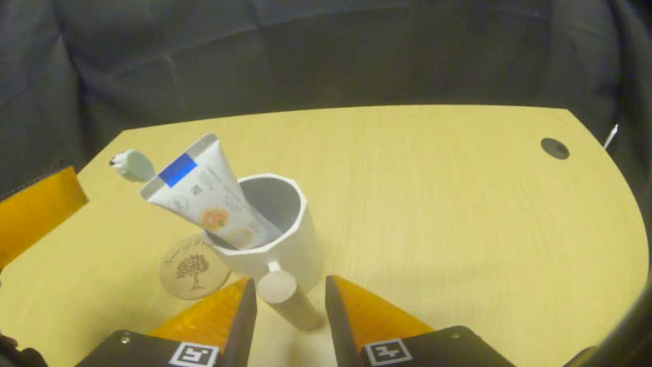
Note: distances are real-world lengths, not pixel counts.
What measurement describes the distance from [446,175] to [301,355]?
0.279 meters

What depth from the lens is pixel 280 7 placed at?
1.415 ft

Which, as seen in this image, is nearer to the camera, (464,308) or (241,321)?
(241,321)

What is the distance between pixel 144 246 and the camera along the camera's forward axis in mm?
277

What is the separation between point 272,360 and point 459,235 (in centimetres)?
21.7

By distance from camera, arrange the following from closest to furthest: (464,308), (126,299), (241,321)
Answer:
1. (241,321)
2. (464,308)
3. (126,299)

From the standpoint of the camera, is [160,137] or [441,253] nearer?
[441,253]

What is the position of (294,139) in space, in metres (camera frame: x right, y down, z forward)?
(-0.052, -0.084, 0.436)

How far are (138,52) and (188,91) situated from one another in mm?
229

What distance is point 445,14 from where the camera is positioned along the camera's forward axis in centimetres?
36.6

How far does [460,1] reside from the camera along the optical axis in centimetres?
33.4

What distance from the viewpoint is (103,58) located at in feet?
1.729

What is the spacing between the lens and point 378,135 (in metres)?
0.413

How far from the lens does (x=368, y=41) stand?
449 mm

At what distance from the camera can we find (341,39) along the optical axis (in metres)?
0.459

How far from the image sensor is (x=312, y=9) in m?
0.422

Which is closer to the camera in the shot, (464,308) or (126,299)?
(464,308)

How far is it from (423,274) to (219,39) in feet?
2.132

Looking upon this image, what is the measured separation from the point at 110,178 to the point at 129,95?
41.3 centimetres

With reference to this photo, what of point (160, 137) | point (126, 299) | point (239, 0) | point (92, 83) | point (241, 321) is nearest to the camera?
point (241, 321)

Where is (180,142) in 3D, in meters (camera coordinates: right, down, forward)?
(-0.299, -0.093, 0.479)

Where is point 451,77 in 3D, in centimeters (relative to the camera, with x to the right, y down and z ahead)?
(26.9, -23.9, 46.2)
